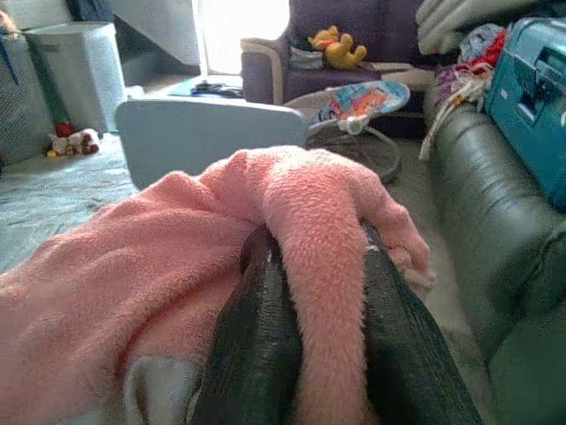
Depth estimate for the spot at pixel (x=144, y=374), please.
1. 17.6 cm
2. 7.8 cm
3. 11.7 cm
2
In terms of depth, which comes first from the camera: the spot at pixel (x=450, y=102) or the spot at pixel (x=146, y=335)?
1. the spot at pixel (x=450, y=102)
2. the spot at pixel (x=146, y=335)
2
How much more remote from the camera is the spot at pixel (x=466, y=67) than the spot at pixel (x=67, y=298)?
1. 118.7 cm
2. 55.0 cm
1
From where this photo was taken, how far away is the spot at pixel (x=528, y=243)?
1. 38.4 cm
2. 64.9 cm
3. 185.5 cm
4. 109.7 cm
2
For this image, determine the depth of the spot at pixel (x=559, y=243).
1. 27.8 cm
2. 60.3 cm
2
